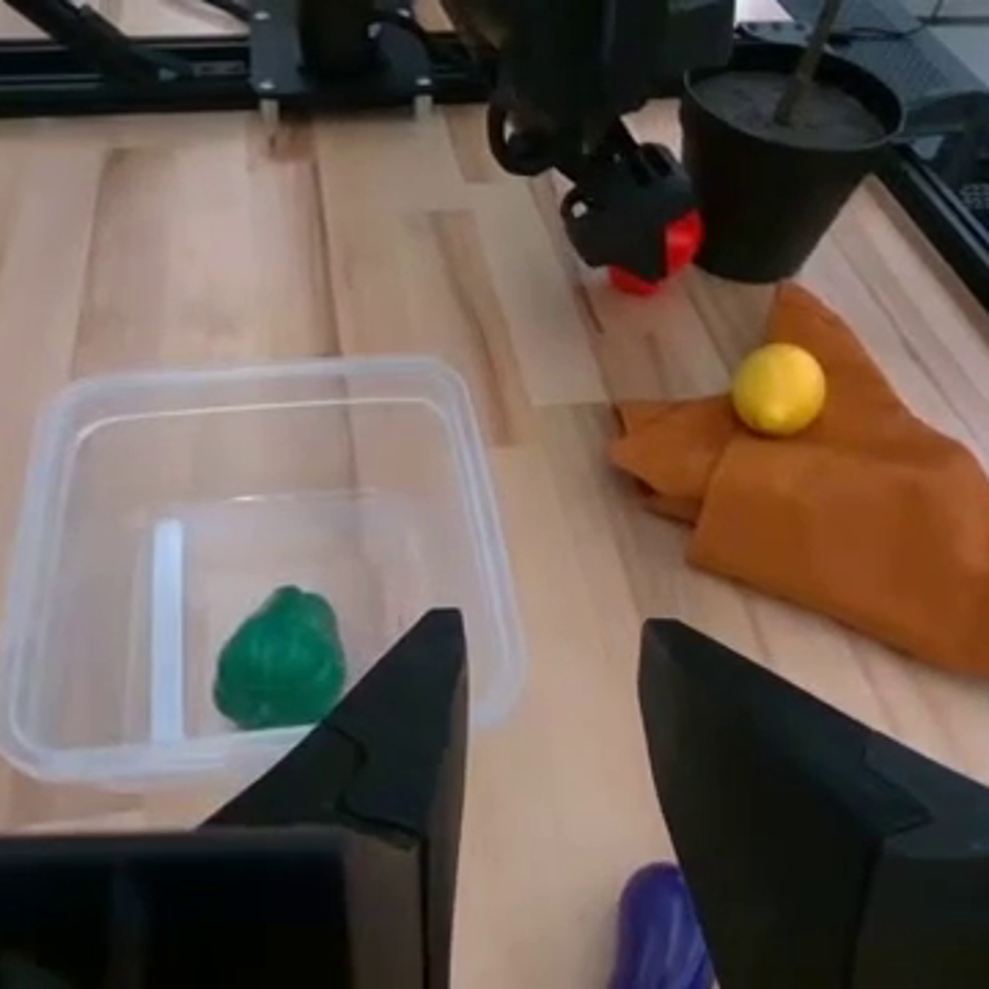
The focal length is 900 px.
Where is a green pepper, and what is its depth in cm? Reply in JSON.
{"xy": [278, 682], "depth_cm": 30.7}
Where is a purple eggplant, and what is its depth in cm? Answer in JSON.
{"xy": [663, 949], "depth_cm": 27.8}
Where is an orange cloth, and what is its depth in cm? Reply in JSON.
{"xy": [853, 517], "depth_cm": 38.2}
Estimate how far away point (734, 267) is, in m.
0.534
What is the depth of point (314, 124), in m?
0.622
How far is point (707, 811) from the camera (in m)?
0.086
